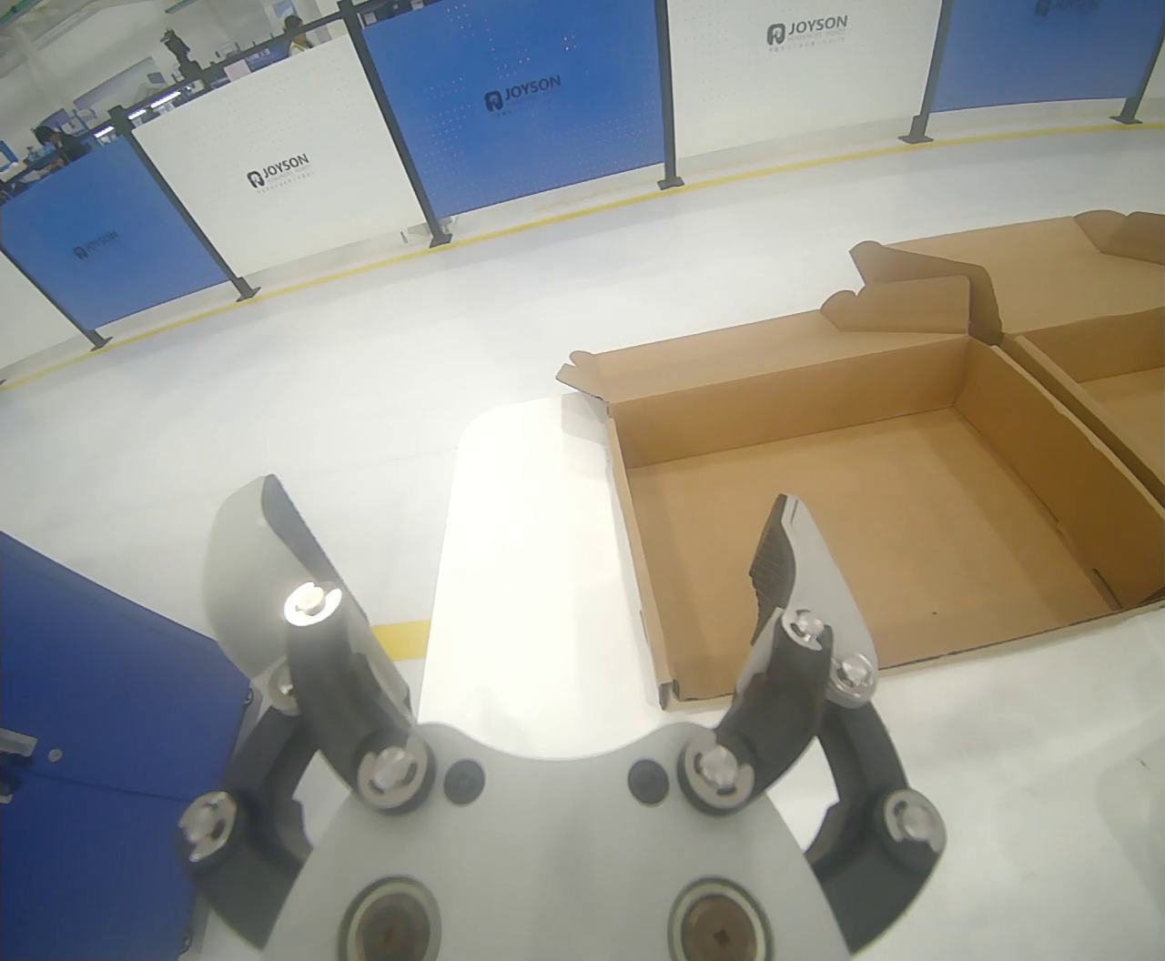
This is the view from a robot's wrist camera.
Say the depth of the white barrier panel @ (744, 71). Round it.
about 84 in
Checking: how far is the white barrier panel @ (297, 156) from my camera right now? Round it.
about 93 in
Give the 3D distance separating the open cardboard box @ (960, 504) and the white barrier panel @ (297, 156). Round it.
about 131 in
